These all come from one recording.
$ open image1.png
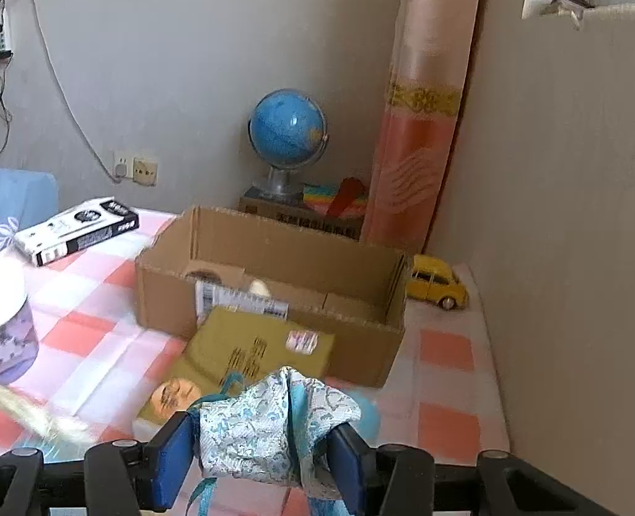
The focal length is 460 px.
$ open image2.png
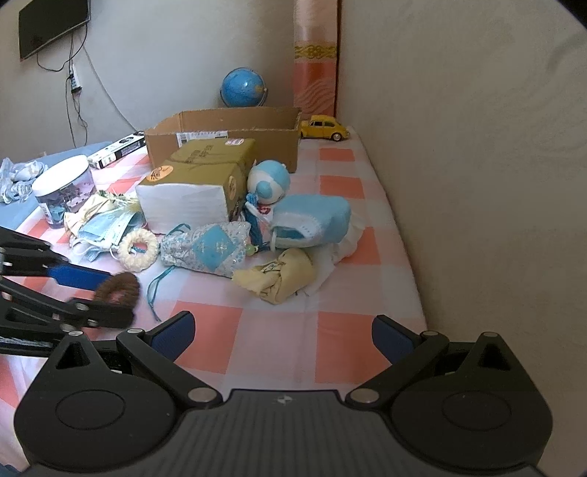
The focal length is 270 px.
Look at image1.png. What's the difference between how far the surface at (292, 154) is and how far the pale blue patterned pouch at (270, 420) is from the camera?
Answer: How much farther the surface at (292, 154) is than the pale blue patterned pouch at (270, 420) from the camera: 104.9 cm.
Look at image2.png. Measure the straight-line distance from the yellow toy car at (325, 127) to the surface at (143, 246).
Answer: The direct distance between the yellow toy car at (325, 127) and the surface at (143, 246) works out to 38.9 cm.
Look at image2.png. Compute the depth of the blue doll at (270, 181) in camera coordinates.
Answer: Relative to the camera, the blue doll at (270, 181) sits at a depth of 28.6 cm.
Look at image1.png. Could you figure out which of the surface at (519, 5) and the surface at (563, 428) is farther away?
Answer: Between the surface at (563, 428) and the surface at (519, 5), the one that lies farther from the camera is the surface at (519, 5).
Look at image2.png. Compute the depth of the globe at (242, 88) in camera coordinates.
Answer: Relative to the camera, the globe at (242, 88) sits at a depth of 103.5 cm.
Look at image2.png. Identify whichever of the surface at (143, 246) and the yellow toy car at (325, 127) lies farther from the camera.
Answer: Of the surface at (143, 246) and the yellow toy car at (325, 127), the more remote from the camera is the yellow toy car at (325, 127).
